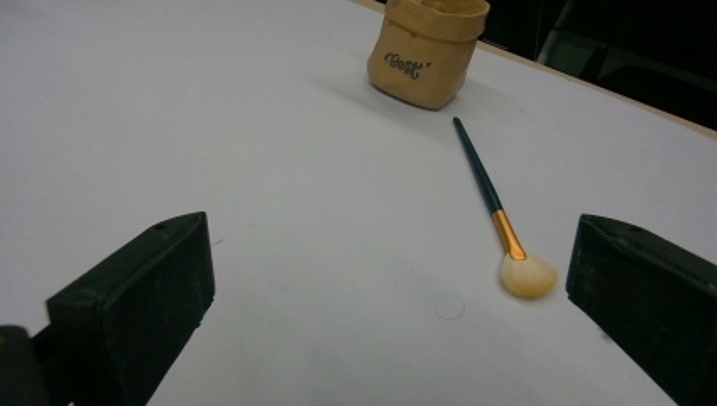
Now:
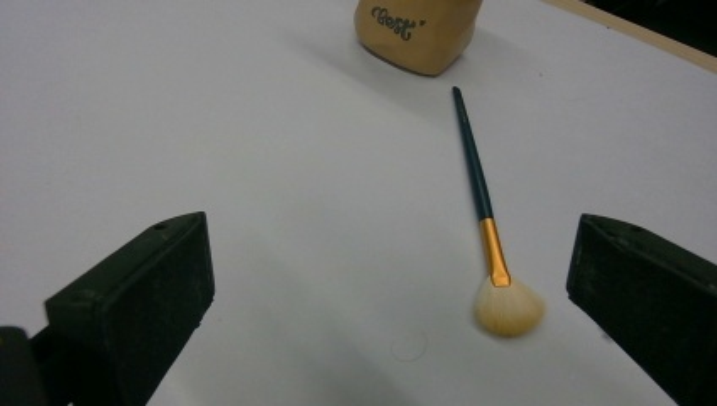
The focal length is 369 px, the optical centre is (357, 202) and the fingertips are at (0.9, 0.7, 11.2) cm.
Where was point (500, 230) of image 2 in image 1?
[510, 219]
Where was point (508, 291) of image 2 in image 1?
[525, 263]
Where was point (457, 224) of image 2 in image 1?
[472, 216]
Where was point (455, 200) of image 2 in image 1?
[469, 198]
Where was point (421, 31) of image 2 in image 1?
[428, 71]
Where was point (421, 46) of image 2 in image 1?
[427, 84]
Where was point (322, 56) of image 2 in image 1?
[340, 93]
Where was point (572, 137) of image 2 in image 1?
[556, 156]
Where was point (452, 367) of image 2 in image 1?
[488, 323]
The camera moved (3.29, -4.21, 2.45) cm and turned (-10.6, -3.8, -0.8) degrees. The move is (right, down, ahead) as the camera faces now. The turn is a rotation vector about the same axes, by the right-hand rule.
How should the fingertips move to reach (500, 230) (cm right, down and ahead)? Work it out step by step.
In image 1: (510, 219)
Lens distortion: small
Without the rotation = (510, 219) rotated by (10.6, 3.8, 0.8) degrees = (541, 152)
Parallax in y = 152 − 230 = -78 px
Pixels from centre = 152 − 202 = -50 px
Depth = (focal length × move down − pixels from centre × move ahead) / parallax = (369 × (-4.21) − (-50) × 2.45) / (-78) = (-1553.49 − (-122.5)) / (-78) = -1430.99 / (-78) = 18.3 cm
Right of the camera = (x − centre x) × depth / focal length = (500 − 357) × 18.3 / 369 = 7.1 cm
Down from the camera = (y − centre y) × depth / focal length = (230 − 202) × 18.3 / 369 = 1.4 cm
Offset = (right, down, depth) − fingertips = (7.1, 1.4, 18.3) − (0.9, 0.7, 11.2) = (6.2, 0.7, 7.1) cm
Between the fingers? no
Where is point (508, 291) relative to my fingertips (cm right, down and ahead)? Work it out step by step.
In image 1: (525, 263)
Lens distortion: small
Without the rotation = (525, 263) rotated by (10.6, 3.8, 0.8) degrees = (552, 198)
Parallax in y = 198 − 291 = -93 px
Pixels from centre = 198 − 202 = -4 px
Depth = (focal length × move down − pixels from centre × move ahead) / parallax = (369 × (-4.21) − (-4) × 2.45) / (-93) = (-1553.49 − (-9.8)) / (-93) = -1543.69 / (-93) = 16.6 cm
Right of the camera = (x − centre x) × depth / focal length = (508 − 357) × 16.6 / 369 = 6.8 cm
Down from the camera = (y − centre y) × depth / focal length = (291 − 202) × 16.6 / 369 = 4.0 cm
Offset = (right, down, depth) − fingertips = (6.8, 4.0, 16.6) − (0.9, 0.7, 11.2) = (5.9, 3.3, 5.4) cm
Between the fingers? no
